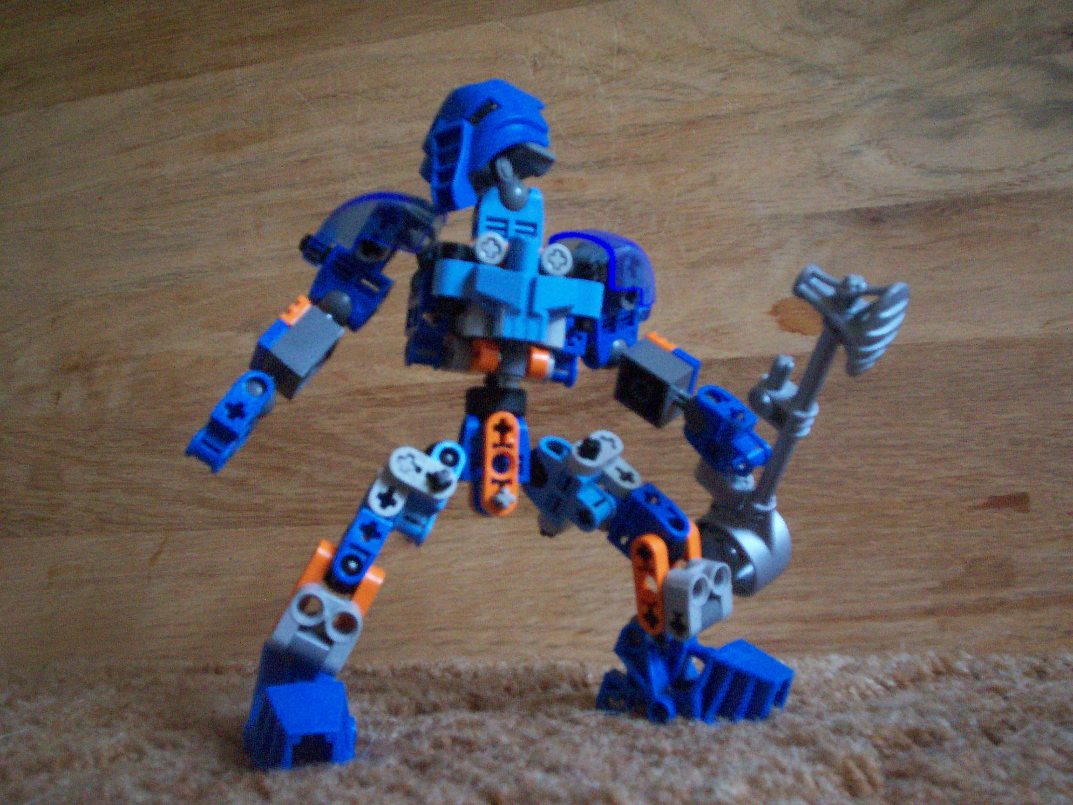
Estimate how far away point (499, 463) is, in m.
0.250
